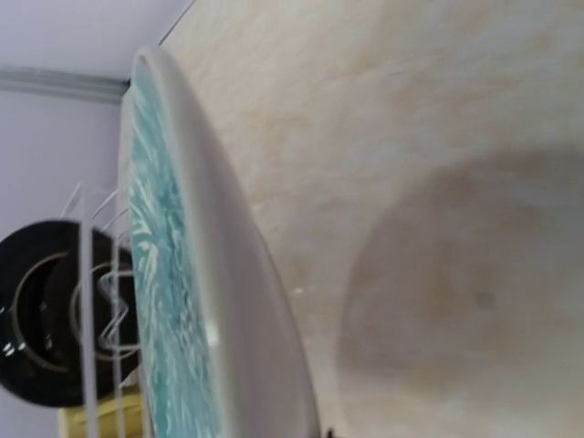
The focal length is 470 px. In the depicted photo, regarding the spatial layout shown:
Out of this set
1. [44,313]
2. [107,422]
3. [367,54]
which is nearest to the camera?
[367,54]

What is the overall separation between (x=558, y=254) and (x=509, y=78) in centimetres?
8.2

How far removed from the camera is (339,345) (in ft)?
0.940

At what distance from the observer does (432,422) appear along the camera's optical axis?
221 mm

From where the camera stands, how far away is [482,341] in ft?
0.660

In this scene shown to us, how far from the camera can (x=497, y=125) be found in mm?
201

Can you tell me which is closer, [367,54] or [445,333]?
[445,333]

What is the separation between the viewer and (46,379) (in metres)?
0.463

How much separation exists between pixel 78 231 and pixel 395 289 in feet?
1.361

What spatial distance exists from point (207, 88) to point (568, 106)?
1.276ft

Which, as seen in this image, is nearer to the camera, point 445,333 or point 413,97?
point 445,333

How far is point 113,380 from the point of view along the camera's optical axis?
1.621 ft

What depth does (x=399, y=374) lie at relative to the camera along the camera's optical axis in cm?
24.3

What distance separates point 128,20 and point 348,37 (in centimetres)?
47.5

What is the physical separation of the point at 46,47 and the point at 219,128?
44.9 centimetres

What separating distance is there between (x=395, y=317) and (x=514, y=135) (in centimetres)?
11.4

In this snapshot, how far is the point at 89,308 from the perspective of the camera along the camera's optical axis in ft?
1.508

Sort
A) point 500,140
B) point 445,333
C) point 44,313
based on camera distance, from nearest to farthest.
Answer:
1. point 500,140
2. point 445,333
3. point 44,313

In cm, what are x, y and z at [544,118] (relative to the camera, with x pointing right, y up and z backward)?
(10.9, 4.3, -18.1)

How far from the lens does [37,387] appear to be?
1.507 feet

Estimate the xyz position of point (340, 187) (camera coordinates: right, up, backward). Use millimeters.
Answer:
(34, 20, -295)

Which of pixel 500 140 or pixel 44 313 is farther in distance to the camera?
pixel 44 313

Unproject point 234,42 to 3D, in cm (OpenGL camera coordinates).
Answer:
(-5.2, 17.4, -44.0)
